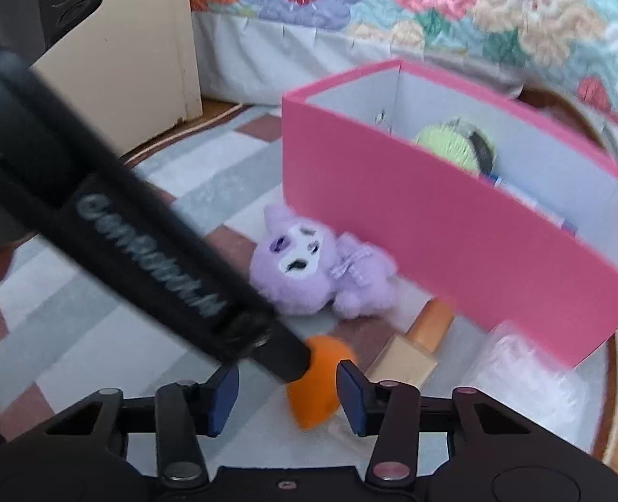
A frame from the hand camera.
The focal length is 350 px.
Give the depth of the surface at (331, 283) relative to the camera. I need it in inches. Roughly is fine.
9
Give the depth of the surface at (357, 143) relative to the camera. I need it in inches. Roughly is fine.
9
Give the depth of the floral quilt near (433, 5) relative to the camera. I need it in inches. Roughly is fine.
14
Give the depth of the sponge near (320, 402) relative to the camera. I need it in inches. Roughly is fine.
7
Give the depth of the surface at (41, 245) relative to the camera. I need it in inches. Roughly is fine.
11
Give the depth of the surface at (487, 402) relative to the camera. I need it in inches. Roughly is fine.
3
